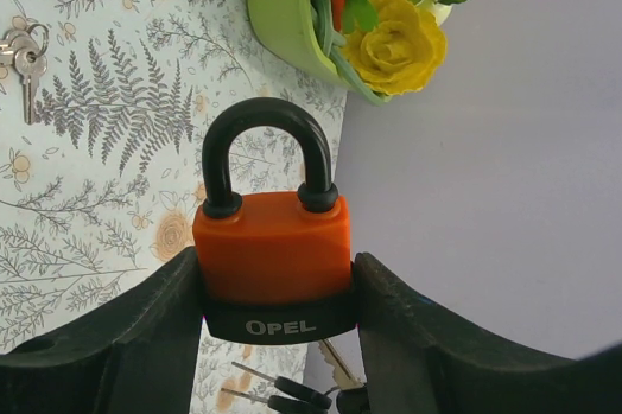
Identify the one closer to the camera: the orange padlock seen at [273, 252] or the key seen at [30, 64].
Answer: orange padlock
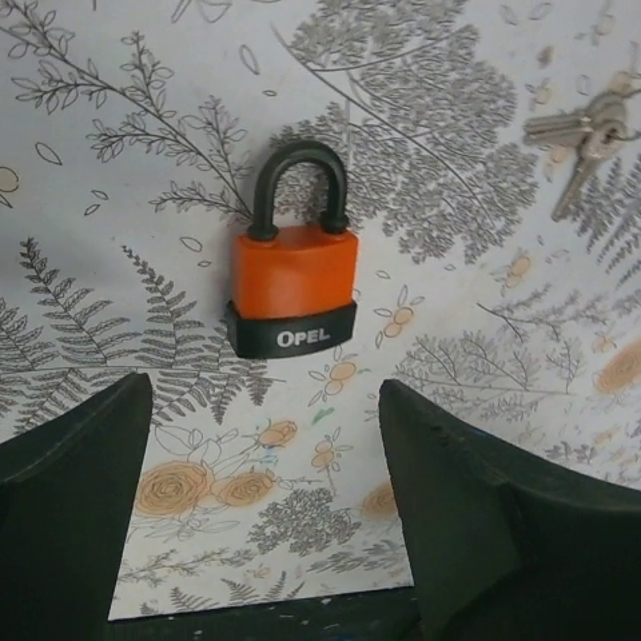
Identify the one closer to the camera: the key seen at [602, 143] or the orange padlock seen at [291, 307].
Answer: orange padlock
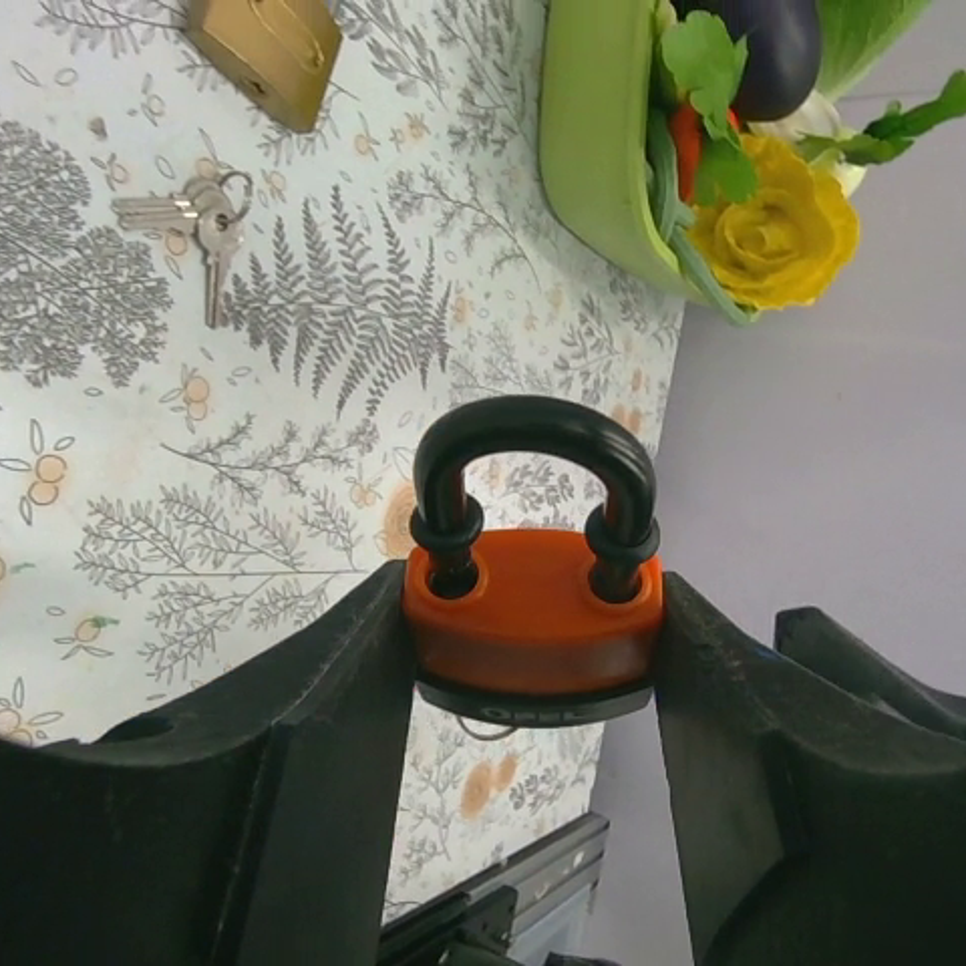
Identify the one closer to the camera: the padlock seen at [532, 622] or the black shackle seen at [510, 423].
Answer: black shackle
